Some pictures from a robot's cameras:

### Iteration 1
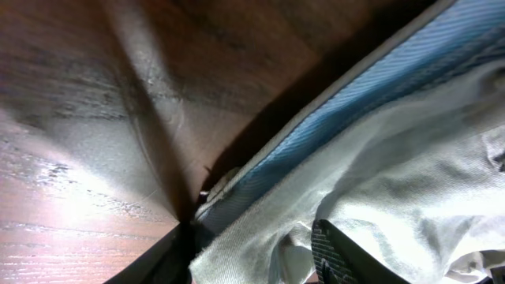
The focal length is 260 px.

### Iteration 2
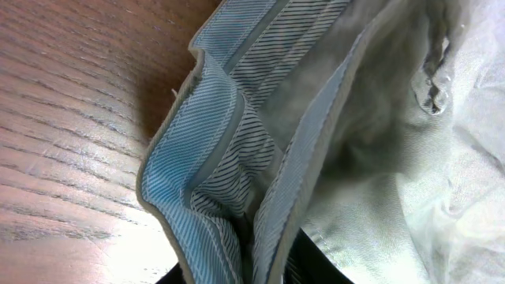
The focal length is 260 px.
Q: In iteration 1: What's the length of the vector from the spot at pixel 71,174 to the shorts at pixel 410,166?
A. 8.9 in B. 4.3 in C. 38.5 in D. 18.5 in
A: B
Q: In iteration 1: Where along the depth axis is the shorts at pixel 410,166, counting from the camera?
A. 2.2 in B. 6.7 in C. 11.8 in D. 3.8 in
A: D
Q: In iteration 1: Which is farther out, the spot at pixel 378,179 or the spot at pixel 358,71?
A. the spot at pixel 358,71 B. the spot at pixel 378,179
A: B
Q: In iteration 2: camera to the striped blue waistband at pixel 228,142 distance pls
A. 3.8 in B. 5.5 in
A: A
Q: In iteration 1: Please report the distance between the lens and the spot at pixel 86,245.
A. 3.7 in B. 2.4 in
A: A
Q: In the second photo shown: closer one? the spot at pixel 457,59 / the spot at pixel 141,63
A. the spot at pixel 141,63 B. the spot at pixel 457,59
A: A
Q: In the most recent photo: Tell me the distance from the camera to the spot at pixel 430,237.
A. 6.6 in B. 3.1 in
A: A
